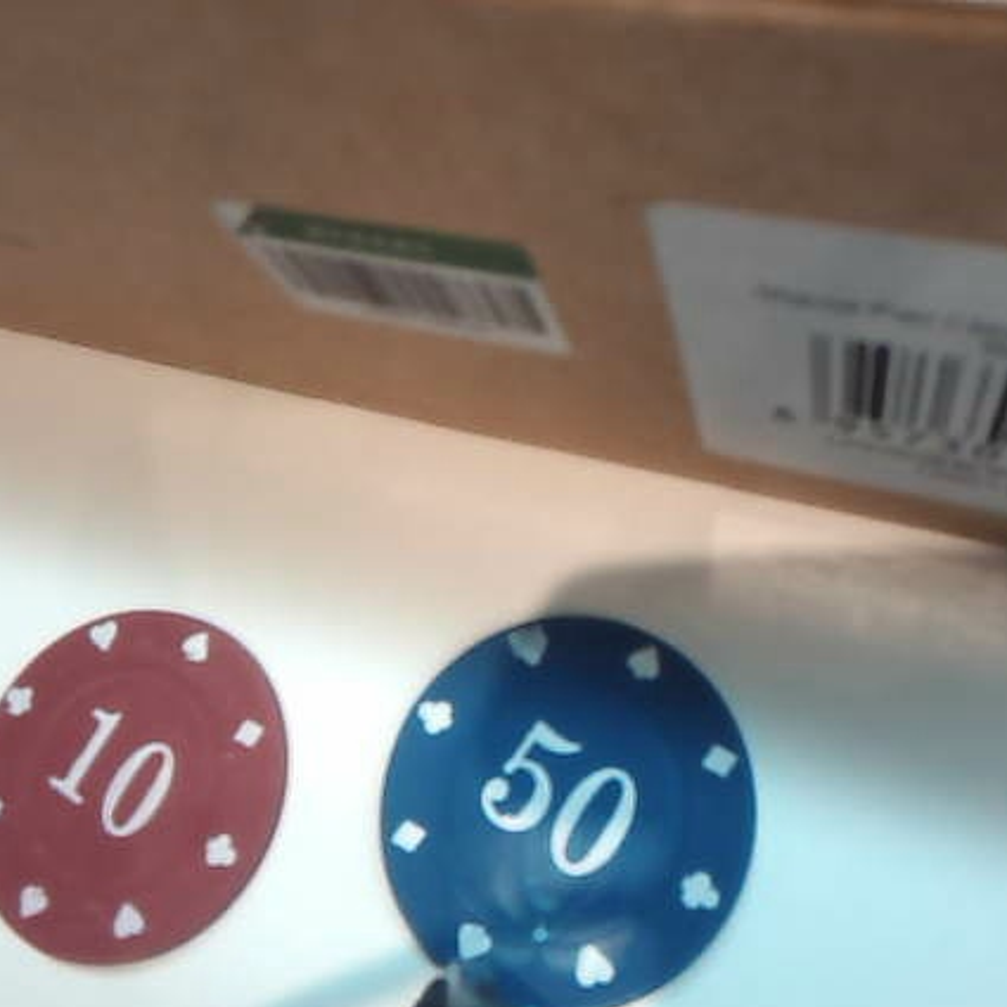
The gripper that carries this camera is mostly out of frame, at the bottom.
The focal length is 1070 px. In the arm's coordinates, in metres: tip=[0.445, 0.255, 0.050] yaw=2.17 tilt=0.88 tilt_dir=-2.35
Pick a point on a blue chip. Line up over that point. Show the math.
Blue chip: pixel (569, 813)
Where the gripper would land: (496, 977)
Offset right in the image ~ 0.007 m
Offset up in the image ~ 0.016 m
Image right, in the arm's axes = (cos(yaw), sin(yaw)) = (cos(2.17), sin(2.17)) = (-0.564, 0.826)
Image up, in the arm's axes = (-sin(yaw), cos(yaw)) = (-0.826, -0.564)
Move = offset right * image right + offset up * image up = 0.007 * (-0.564, 0.826) + 0.016 * (-0.826, -0.564) = (-0.017, -0.003) m
New position = tip + move = (0.445, 0.255) + (-0.017, -0.003) = (0.428, 0.252) m
Length of the move = sqrt((-0.017)**2 + (-0.003)**2) = 0.017 m
Lined up already (within 0.02 m)? 0.017 < 0.02, so yes
